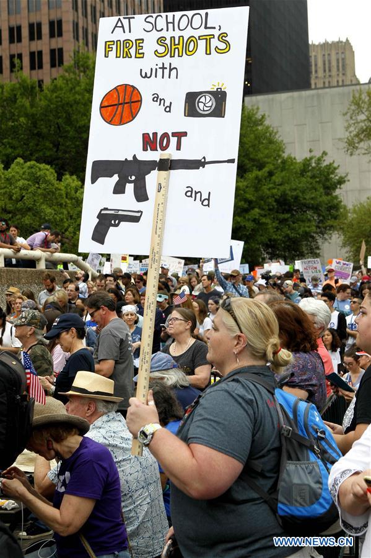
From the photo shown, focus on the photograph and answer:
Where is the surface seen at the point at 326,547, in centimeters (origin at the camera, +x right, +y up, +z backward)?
(59, -112, -316)

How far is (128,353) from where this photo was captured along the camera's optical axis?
21.9 feet

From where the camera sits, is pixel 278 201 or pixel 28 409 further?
pixel 278 201

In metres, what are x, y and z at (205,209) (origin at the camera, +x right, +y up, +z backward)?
(0.10, 0.35, -3.84)

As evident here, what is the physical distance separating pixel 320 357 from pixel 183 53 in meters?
1.87

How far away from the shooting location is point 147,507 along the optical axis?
4031 mm

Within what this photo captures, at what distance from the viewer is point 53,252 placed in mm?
16328

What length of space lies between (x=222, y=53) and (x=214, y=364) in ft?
6.07

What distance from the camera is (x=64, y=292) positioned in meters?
10.6

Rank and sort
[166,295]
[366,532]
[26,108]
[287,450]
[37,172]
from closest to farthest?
1. [366,532]
2. [287,450]
3. [166,295]
4. [37,172]
5. [26,108]

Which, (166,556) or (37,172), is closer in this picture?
(166,556)

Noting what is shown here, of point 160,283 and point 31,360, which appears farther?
point 160,283

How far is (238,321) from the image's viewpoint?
2.90 m

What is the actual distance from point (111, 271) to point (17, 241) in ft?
11.5

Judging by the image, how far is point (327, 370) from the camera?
5.67 metres

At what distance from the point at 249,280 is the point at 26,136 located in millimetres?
30056

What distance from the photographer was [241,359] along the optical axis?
2891 millimetres

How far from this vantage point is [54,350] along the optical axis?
26.1 feet

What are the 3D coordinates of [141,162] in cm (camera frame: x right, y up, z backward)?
(-24, 62, -404)

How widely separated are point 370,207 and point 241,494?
5184 centimetres

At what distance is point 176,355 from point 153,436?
4300 mm

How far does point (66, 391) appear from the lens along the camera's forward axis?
6.33 meters

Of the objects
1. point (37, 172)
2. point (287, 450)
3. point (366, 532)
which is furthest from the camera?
point (37, 172)
